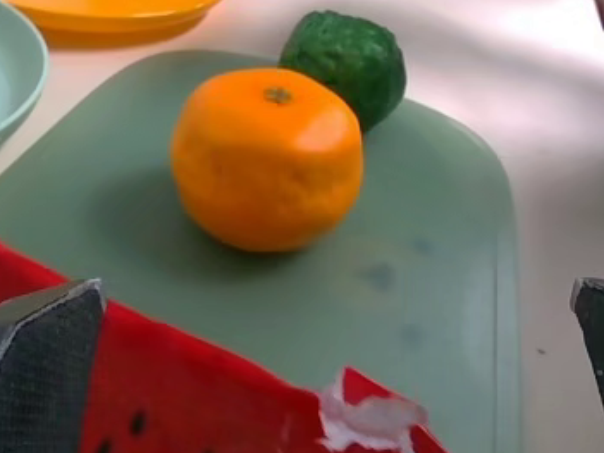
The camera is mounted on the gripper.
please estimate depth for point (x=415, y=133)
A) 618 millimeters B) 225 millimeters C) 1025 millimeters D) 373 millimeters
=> D) 373 millimeters
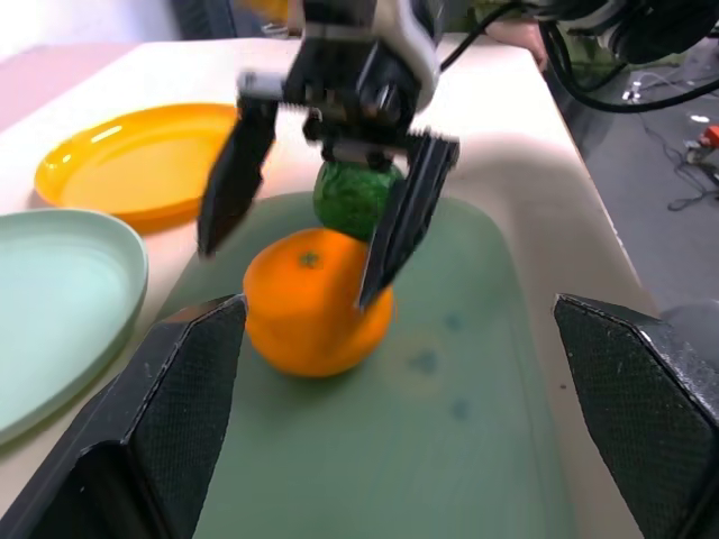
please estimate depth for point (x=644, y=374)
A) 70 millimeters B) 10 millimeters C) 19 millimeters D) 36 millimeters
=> A) 70 millimeters
